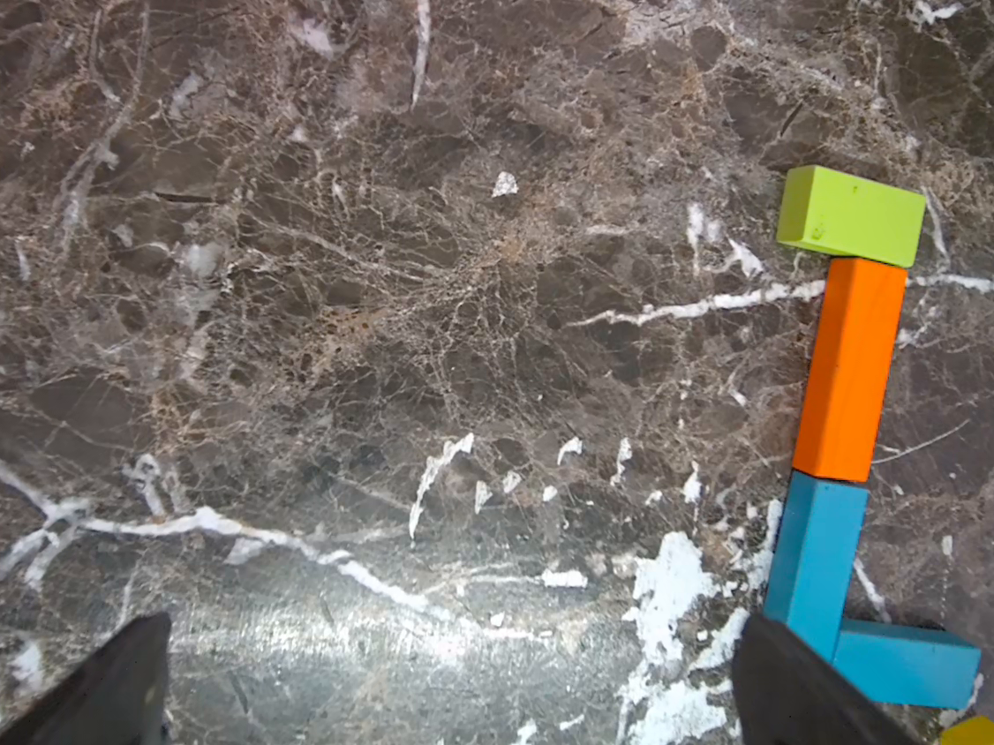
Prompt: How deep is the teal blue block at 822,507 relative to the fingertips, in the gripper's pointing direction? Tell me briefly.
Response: Something like 5.2 inches.

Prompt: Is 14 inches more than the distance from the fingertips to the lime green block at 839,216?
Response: yep

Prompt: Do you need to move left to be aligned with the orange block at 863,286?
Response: nope

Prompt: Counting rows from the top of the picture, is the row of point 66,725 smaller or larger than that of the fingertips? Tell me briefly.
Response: The row number is larger for point 66,725.

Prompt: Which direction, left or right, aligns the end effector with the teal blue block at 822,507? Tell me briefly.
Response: Looks like right.

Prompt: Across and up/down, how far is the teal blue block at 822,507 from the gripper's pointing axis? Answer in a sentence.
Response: You'd move 6.3 inches to the right and 3.8 inches down.

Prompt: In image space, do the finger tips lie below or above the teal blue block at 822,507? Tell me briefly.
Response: In the picture, the finger tips are below the teal blue block at 822,507.

